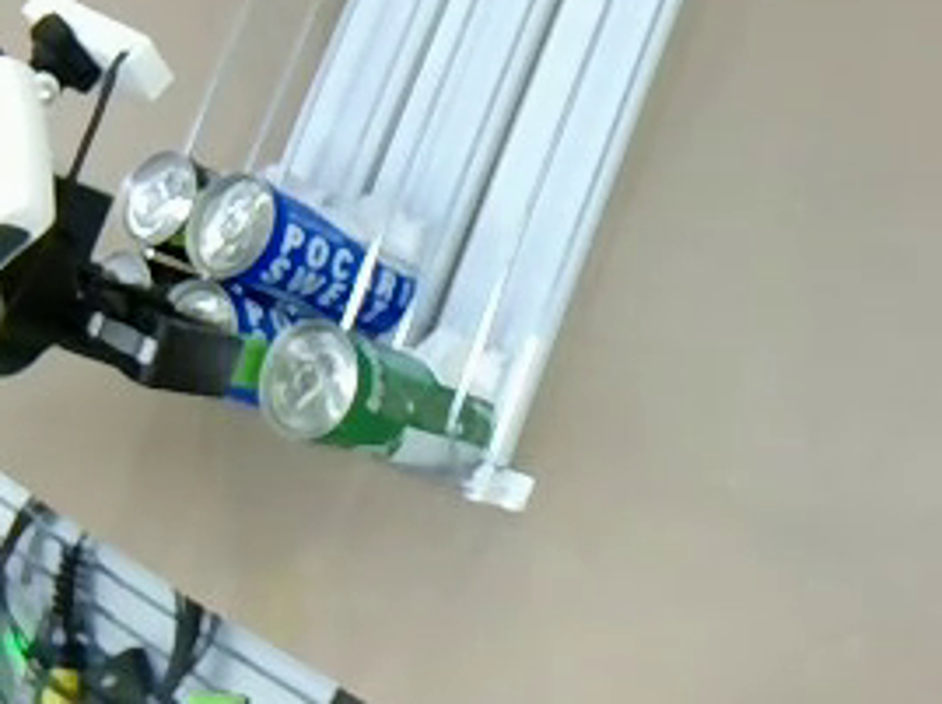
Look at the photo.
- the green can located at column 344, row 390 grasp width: 47mm.
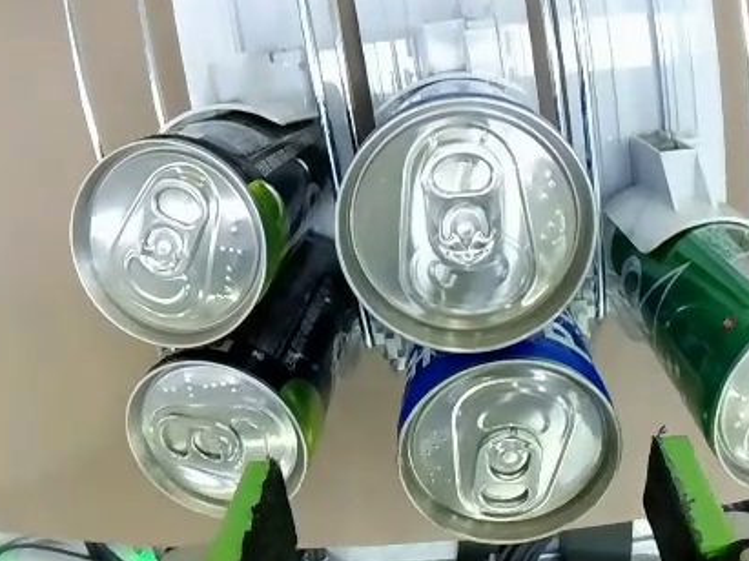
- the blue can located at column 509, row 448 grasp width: 49mm.
